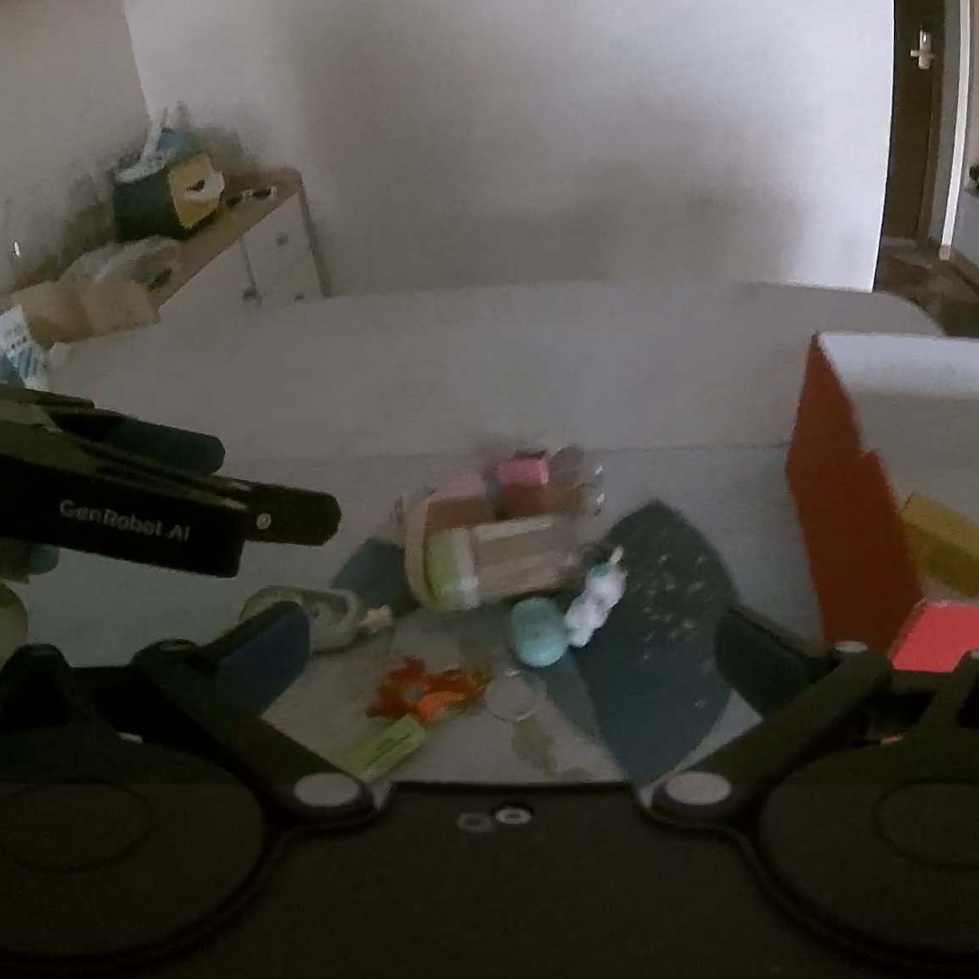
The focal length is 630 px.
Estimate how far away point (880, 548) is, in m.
0.241
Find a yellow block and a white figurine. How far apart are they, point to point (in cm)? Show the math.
Yellow block: pixel (956, 551), depth ≈ 29.9 cm
White figurine: pixel (605, 585), depth ≈ 32.8 cm
Offset across the image ≈ 21.1 cm
Depth offset = 32.8 - 29.9 = 2.9 cm
Distance = √(offset across the image² + depth offset²) = √(21.1² + 2.9²) = 21.3 cm
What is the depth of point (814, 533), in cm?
34.3
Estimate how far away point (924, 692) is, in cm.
7.5
